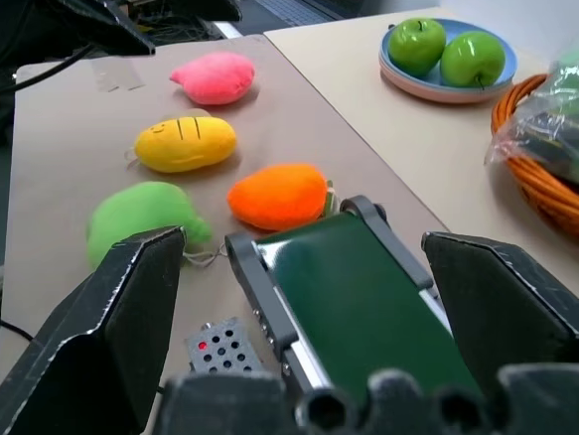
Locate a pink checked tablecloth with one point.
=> I don't see any pink checked tablecloth in this image.
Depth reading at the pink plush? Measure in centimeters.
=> 47.9 cm
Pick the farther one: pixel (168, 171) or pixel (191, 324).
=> pixel (168, 171)
